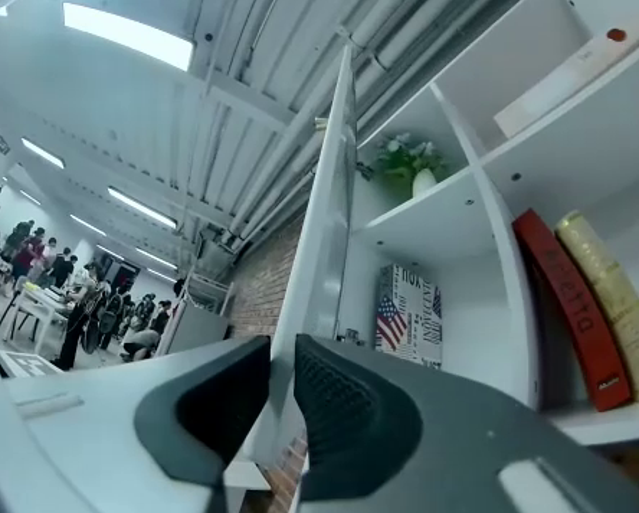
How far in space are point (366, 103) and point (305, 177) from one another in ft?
2.356

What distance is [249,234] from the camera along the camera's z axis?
255.8 centimetres

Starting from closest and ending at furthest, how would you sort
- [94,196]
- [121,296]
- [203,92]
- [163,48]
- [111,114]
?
1. [163,48]
2. [203,92]
3. [111,114]
4. [94,196]
5. [121,296]

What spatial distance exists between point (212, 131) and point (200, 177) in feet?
2.662

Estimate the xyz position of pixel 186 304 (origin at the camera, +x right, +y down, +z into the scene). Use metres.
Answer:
(-1.368, 0.537, 2.003)

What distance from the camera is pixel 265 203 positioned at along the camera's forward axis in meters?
1.993

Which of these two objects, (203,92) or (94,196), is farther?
(94,196)

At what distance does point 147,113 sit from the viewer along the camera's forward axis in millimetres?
1504

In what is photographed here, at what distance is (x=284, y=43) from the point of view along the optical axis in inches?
40.21

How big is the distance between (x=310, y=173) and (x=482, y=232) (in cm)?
136.5

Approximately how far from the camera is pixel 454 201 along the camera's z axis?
1.101ft

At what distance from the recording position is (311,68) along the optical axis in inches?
46.03

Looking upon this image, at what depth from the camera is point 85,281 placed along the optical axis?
1.704m

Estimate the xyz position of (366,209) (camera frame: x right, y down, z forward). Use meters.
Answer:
(0.119, -0.116, 0.539)

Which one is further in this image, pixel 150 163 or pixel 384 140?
pixel 150 163

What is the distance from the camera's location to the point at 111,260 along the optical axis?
12.823 feet

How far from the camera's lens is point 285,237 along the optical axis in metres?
2.000

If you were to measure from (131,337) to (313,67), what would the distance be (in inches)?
220.46

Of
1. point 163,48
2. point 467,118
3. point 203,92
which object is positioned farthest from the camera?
point 203,92

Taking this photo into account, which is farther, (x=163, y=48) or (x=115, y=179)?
(x=115, y=179)

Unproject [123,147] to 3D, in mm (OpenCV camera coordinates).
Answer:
(-2562, -1396, 1940)

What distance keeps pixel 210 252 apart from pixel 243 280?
59.22 inches

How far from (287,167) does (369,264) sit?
1355mm
